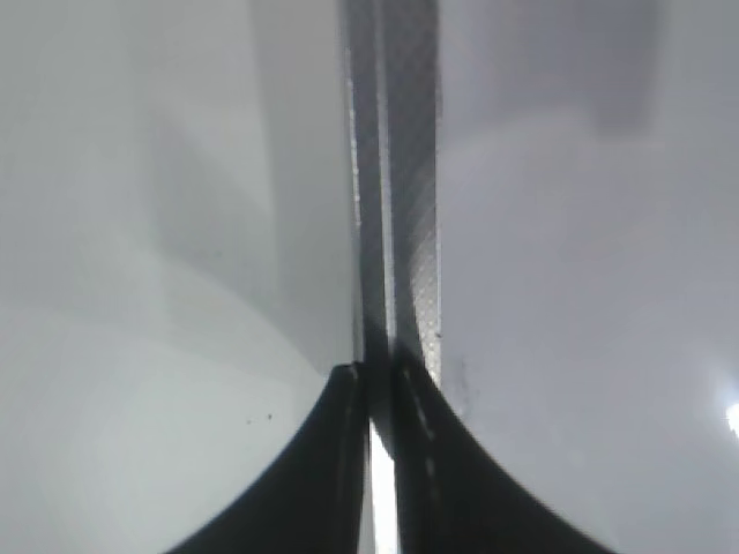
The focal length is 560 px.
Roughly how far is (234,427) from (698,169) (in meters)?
0.109

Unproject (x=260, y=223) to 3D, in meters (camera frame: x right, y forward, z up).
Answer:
(-0.022, 0.111, 0.007)

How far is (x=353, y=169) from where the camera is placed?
0.105 meters

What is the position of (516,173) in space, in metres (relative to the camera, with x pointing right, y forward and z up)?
(0.027, 0.105, 0.016)

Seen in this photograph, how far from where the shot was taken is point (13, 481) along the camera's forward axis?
0.441ft

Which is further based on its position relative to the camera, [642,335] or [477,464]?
[642,335]

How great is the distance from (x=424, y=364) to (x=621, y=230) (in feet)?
0.153

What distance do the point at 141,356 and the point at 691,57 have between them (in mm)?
122

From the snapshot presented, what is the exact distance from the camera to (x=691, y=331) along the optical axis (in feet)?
0.381

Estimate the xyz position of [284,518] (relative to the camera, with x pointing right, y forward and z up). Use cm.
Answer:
(-1.0, 6.7, -3.0)

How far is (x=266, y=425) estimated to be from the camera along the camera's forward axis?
12.9 centimetres

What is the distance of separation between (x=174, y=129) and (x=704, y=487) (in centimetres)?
13.8

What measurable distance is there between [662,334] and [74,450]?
0.432 ft

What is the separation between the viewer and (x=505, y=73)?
0.099 m

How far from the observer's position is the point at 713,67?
4.00 inches

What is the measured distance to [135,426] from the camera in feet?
0.425

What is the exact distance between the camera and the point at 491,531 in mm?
65

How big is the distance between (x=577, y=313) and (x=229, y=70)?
0.269 feet

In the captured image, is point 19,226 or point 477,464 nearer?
point 477,464

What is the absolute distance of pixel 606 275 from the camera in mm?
112
